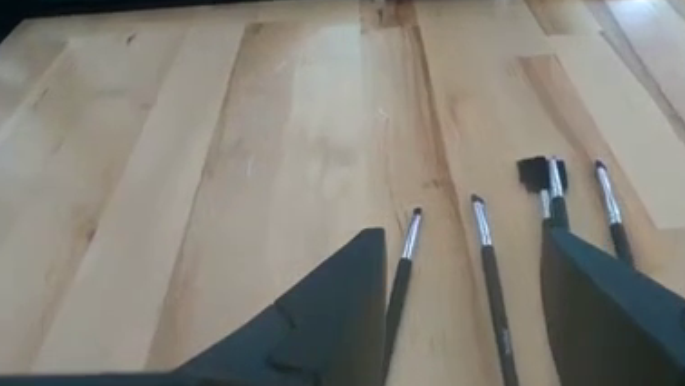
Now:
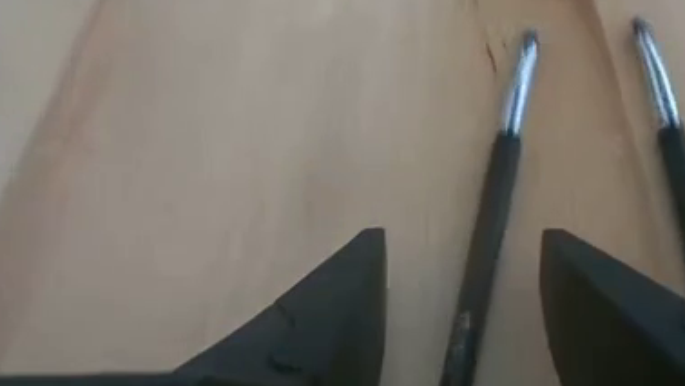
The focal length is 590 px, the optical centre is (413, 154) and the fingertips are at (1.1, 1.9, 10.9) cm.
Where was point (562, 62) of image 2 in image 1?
[435, 223]
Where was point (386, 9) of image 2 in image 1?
[343, 205]
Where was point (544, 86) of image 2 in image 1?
[425, 236]
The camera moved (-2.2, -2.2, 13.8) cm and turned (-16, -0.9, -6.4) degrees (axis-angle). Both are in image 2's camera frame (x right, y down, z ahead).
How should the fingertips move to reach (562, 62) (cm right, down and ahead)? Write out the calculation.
Match in image 1: (435, 223)
Lens distortion: small
Without the rotation = (435, 223) rotated by (16, 0.9, 6.4) degrees = (446, 60)
Shift in x = 446 − 562 = -116 px
Pixels from centre = 446 − 413 = 33 px
Depth = (focal length × move right − pixels from centre × move ahead) / shift = (590 × (-2.2) − 33 × 13.8) / (-116) = (-1298 − 455.4) / (-116) = -1753.4 / (-116) = 15.1 cm
Right of the camera = (x − centre x) × depth / focal length = (562 − 413) × 15.1 / 590 = 3.8 cm
Down from the camera = (y − centre y) × depth / focal length = (62 − 154) × 15.1 / 590 = -2.4 cm
From the fingertips = (right, down, depth) − fingertips = (3.8, -2.4, 15.1) − (1.1, 1.9, 10.9) = (2.7, -4.3, 4.2) cm
Between the fingers? no
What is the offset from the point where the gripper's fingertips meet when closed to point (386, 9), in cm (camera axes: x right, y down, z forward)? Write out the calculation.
Match in image 1: (343, 205)
Lens distortion: small
Without the rotation = (343, 205) rotated by (16, 0.9, 6.4) degrees = (355, 31)
Shift in x = 355 − 386 = -31 px
Pixels from centre = 355 − 413 = -58 px
Depth = (focal length × move right − pixels from centre × move ahead) / shift = (590 × (-2.2) − (-58) × 13.8) / (-31) = (-1298 − (-800.4)) / (-31) = -497.6 / (-31) = 16.1 cm
Right of the camera = (x − centre x) × depth / focal length = (386 − 413) × 16.1 / 590 = -0.7 cm
Down from the camera = (y − centre y) × depth / focal length = (9 − 154) × 16.1 / 590 = -4.0 cm
From the fingertips = (right, down, depth) − fingertips = (-0.7, -4.0, 16.1) − (1.1, 1.9, 10.9) = (-1.8, -5.9, 5.2) cm
Between the fingers? no
